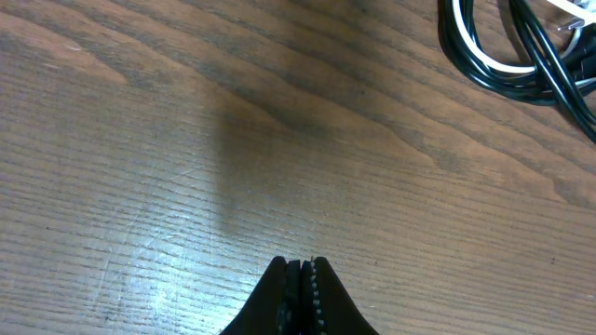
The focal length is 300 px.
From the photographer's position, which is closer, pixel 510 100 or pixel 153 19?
pixel 153 19

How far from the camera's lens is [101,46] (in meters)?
0.14

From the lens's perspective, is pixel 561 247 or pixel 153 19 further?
pixel 561 247

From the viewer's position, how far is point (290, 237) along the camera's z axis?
0.510ft

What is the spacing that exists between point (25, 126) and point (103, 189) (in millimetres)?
42

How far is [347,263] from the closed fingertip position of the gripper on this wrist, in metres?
0.07

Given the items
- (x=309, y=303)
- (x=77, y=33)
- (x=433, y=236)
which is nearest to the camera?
(x=309, y=303)

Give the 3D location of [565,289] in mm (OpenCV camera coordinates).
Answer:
(164, 76, 186)

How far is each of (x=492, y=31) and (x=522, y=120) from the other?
0.176 ft

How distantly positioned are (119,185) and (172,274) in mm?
50

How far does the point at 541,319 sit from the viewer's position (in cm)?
18.5

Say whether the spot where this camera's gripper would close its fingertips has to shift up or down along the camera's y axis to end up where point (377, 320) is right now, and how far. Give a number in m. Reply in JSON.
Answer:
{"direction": "down", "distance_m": 0.051}

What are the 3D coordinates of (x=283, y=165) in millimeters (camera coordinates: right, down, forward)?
(-9, -1, 152)

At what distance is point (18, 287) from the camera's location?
0.14m

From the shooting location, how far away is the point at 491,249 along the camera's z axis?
175 mm

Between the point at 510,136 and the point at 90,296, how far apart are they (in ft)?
0.77

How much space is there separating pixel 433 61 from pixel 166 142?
0.14 m

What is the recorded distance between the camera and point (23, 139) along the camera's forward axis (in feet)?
0.44

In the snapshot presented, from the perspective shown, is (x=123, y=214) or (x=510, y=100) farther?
(x=510, y=100)

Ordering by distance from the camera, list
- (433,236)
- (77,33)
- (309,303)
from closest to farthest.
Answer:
(309,303), (77,33), (433,236)

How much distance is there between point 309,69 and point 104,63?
0.10 m

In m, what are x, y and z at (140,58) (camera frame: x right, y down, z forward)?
(-0.074, -0.051, 0.138)

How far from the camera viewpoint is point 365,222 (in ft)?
0.53

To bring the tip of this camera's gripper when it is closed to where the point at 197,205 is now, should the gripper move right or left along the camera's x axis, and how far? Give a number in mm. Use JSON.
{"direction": "left", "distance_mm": 49}

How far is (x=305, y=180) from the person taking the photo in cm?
15.5

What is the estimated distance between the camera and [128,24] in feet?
0.45

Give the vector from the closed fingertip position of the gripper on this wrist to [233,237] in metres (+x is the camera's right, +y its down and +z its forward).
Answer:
(-0.033, 0.001, 0.056)
